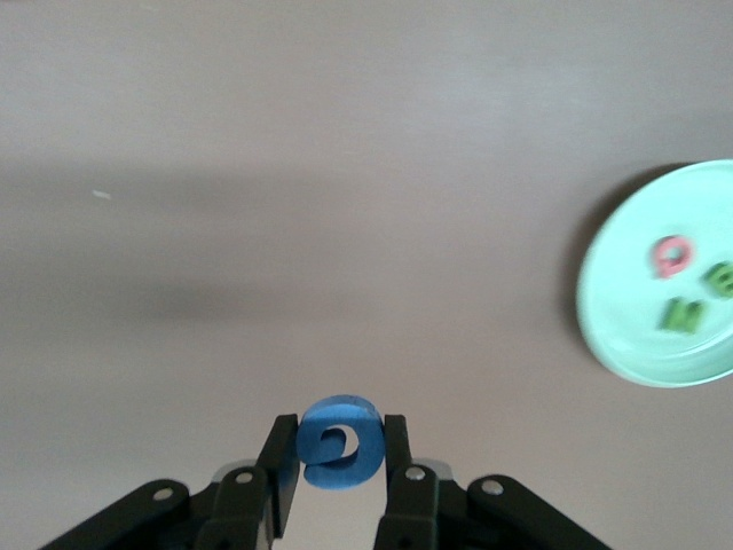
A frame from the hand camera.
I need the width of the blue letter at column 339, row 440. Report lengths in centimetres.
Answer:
2.9 cm
